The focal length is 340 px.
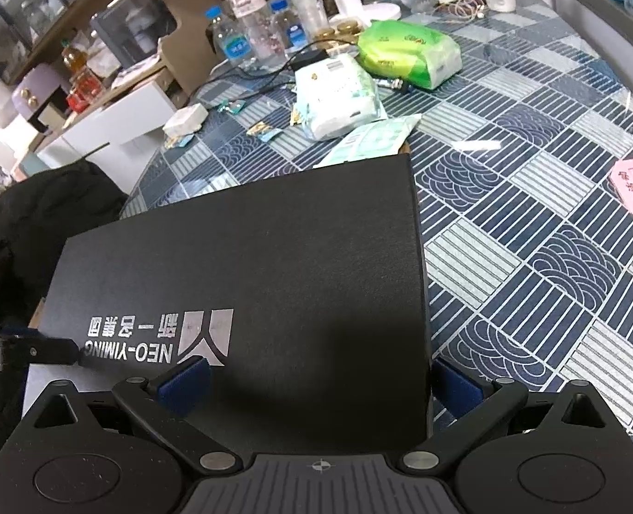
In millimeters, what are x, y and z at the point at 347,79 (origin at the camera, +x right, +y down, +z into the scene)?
(40, -238, 416)

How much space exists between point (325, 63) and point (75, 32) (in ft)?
4.037

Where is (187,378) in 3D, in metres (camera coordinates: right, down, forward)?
(-0.045, 0.042, 0.109)

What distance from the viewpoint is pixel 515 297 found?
0.247 meters

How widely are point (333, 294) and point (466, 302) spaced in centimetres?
17.0

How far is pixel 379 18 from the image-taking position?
1.972 feet

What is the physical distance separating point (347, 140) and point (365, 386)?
0.295 metres

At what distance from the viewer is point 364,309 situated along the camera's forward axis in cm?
13.3

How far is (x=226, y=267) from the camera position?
0.166 m

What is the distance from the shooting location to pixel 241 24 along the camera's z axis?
0.583 m

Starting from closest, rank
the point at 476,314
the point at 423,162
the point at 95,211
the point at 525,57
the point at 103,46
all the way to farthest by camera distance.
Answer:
the point at 476,314, the point at 423,162, the point at 525,57, the point at 95,211, the point at 103,46

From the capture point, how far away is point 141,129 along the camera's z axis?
2.804 ft

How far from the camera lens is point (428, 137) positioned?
0.378 meters

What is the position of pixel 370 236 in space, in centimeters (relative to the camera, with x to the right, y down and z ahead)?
(2.3, -0.9, 14.8)

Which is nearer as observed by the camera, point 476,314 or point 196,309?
point 196,309

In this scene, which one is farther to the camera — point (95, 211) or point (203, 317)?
point (95, 211)

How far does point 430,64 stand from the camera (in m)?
0.383

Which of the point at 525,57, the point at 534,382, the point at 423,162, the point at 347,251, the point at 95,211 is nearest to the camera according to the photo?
the point at 347,251

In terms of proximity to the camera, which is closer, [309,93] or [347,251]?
[347,251]

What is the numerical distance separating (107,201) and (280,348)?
569 millimetres

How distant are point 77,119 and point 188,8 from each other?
540mm

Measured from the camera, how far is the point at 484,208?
0.990 ft

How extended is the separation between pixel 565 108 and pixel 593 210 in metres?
0.174
